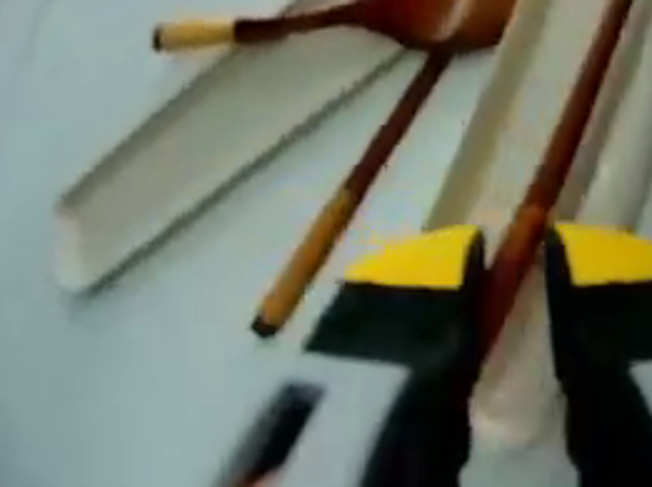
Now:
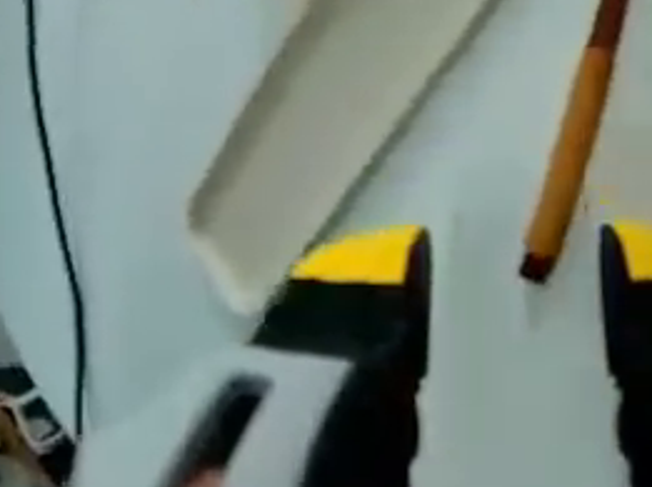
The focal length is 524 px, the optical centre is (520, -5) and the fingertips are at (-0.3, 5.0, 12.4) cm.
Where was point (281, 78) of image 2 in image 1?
[154, 128]
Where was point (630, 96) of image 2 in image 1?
[359, 233]
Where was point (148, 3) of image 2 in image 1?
[88, 31]
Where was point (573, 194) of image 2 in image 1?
[301, 289]
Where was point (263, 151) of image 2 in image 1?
[125, 176]
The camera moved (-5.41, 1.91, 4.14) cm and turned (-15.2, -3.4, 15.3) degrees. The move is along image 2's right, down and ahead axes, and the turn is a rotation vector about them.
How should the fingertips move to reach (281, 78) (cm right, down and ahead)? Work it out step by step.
In image 1: (154, 128)
Lens distortion: too large to triangulate
Depth ≈ 17.2 cm
Right of the camera ≈ -8.6 cm
Down from the camera ≈ 3.0 cm
Offset = (right, down, depth) - fingertips = (-8.6, 3.0, 17.2) - (-0.3, 5.0, 12.4) = (-8.3, -2.0, 4.8) cm
Between the fingers? no
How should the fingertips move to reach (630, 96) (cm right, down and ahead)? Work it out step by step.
In image 1: (359, 233)
Lens distortion: significant, but it mostly cancels in the depth
Without the rotation = (359, 233) rotated by (15.2, 3.4, -15.3) degrees = (448, 106)
Disparity in x = 448 - 630 = -182 px
Pixels from centre = 448 - 520 = -72 px
Depth = (focal length * move right - pixels from centre * move ahead) / disparity = (524 * (-5.41) - (-72) * 4.14) / (-182) = (-2834.84 - (-298.08)) / (-182) = -2536.76 / (-182) = 13.9 cm
Right of the camera = (x - centre x) * depth / focal length = (630 - 520) * 13.9 / 524 = 2.9 cm
Down from the camera = (y - centre y) * depth / focal length = (96 - (-5)) * 13.9 / 524 = 2.7 cm
Offset = (right, down, depth) - fingertips = (2.9, 2.7, 13.9) - (-0.3, 5.0, 12.4) = (3.2, -2.3, 1.5) cm
Between the fingers? no
